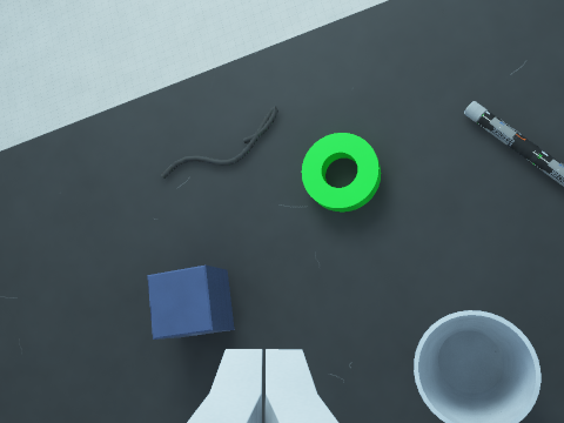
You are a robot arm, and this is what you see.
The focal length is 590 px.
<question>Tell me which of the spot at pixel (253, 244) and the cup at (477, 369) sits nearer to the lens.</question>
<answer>the cup at (477, 369)</answer>
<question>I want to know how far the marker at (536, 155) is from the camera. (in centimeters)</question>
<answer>47.8 centimeters</answer>
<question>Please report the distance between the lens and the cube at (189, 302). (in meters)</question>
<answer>0.490 meters</answer>
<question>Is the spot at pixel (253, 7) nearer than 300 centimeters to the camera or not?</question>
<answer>yep</answer>
